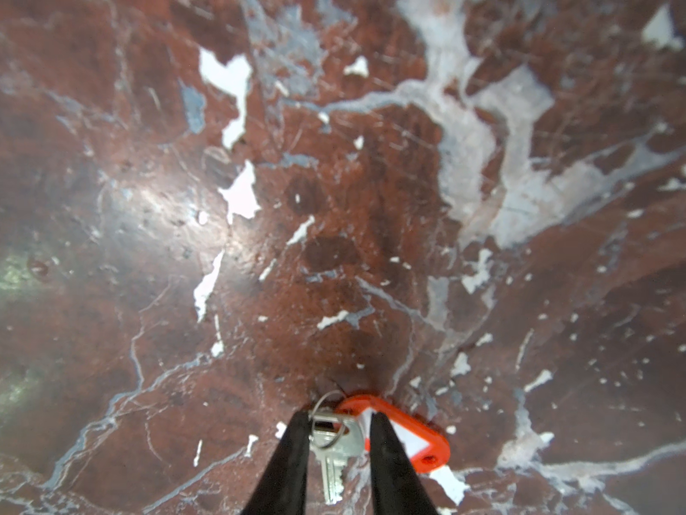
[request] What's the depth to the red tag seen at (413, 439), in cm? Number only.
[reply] 10.4
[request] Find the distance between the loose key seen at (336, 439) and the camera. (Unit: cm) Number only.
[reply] 9.9
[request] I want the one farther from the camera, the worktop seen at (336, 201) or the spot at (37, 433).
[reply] spot at (37, 433)
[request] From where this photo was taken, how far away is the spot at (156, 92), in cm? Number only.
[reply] 6.2
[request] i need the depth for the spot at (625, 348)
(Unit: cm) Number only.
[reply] 9.4
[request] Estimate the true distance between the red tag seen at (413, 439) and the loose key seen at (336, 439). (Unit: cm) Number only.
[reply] 2.8
